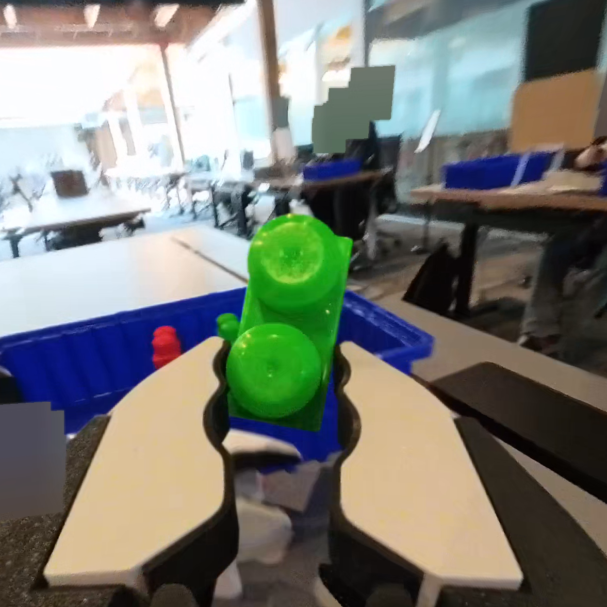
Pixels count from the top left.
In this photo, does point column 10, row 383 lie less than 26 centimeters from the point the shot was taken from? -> Yes
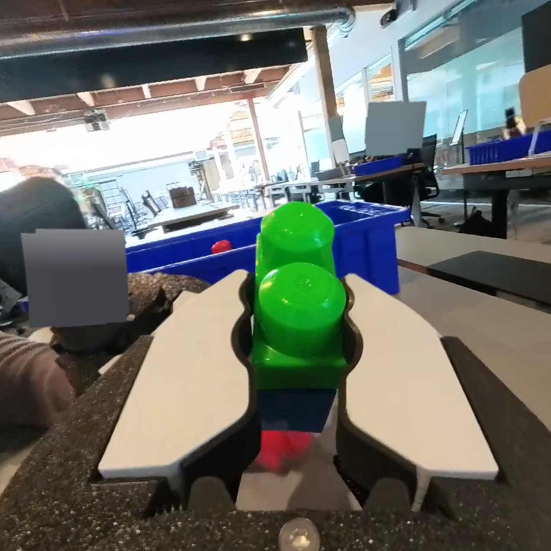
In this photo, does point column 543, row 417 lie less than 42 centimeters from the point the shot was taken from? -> Yes
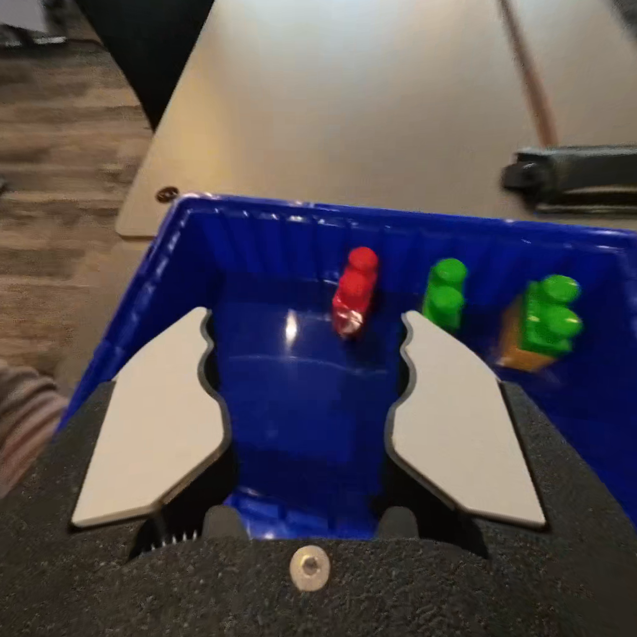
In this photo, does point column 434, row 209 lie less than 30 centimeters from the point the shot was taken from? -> No
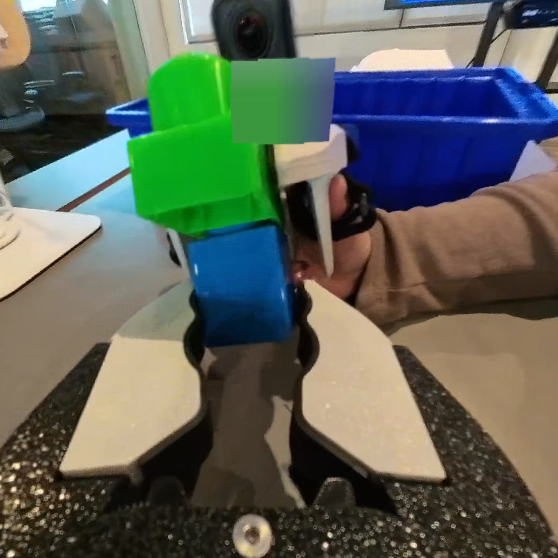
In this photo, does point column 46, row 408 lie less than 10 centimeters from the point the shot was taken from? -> Yes
